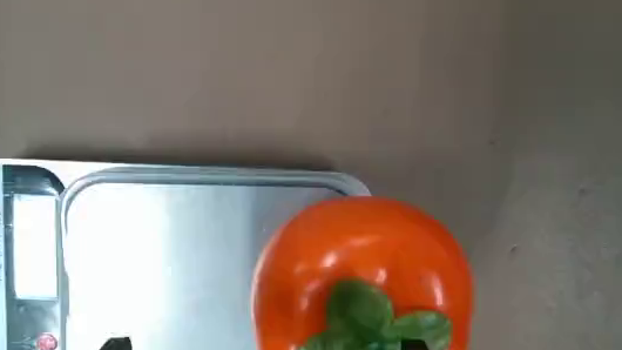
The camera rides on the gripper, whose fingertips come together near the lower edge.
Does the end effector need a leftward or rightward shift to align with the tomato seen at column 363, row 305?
right

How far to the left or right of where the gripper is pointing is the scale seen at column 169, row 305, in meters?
left by 0.053

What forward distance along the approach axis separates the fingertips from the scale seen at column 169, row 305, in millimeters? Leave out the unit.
65

